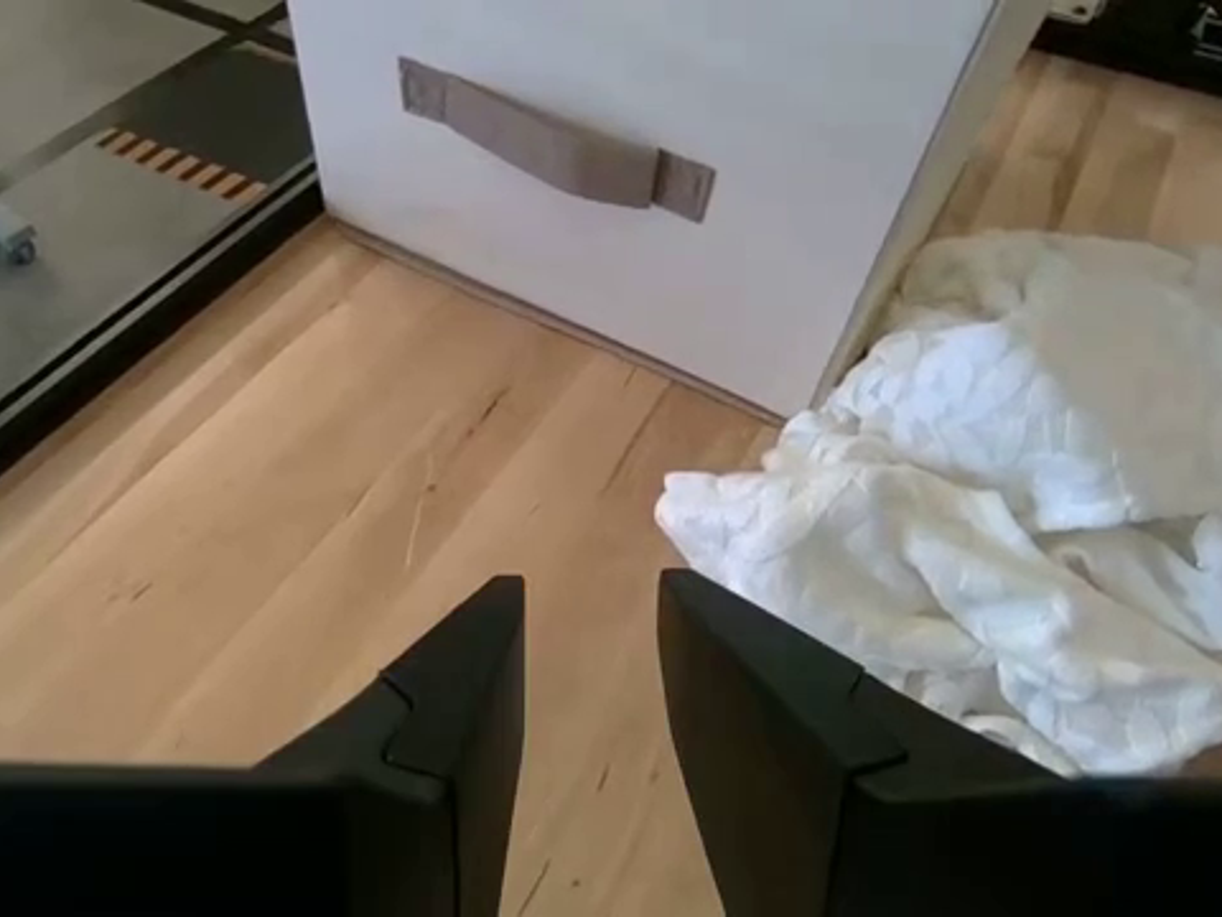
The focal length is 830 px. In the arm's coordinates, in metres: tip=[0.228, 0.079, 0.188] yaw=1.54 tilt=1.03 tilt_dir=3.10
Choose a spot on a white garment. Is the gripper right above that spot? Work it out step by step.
White garment: at (1065, 510)
Spot straight below the gripper: (537, 916)
Gap right in the picture ≈ 0.173 m
Gap up in the picture ≈ 0.103 m
Picture right, in the arm's axes = (cos(yaw), sin(yaw)) = (cos(1.54), sin(1.54)) = (0.031, 1.000)
Picture up, in the arm's axes = (-sin(yaw), cos(yaw)) = (-1.000, 0.031)
Move = gap right × picture right + gap up × picture up = 0.173 × (0.031, 1.000) + 0.103 × (-1.000, 0.031) = (-0.098, 0.176) m
New position = tip + move = (0.228, 0.079) + (-0.098, 0.176) = (0.130, 0.255) m
Length of the move = √((-0.098)² + 0.176²) = 0.201 m
Lined up (within 0.02 m)? 0.201 ≥ 0.02, so no
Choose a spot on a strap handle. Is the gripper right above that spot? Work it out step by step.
Strap handle: at (556, 133)
Spot straight below the gripper: (537, 916)
Gap right in the picture ≈ 0.009 m
Gap up in the picture ≈ 0.250 m
Picture right, in the arm's axes = (cos(yaw), sin(yaw)) = (cos(1.54), sin(1.54)) = (0.031, 1.000)
Picture up, in the arm's axes = (-sin(yaw), cos(yaw)) = (-1.000, 0.031)
Move = gap right × picture right + gap up × picture up = 0.009 × (0.031, 1.000) + 0.250 × (-1.000, 0.031) = (-0.250, 0.017) m
New position = tip + move = (0.228, 0.079) + (-0.250, 0.017) = (-0.022, 0.096) m
Length of the move = √((-0.250)² + 0.017²) = 0.251 m
Lined up (within 0.02 m)? 0.251 ≥ 0.02, so no
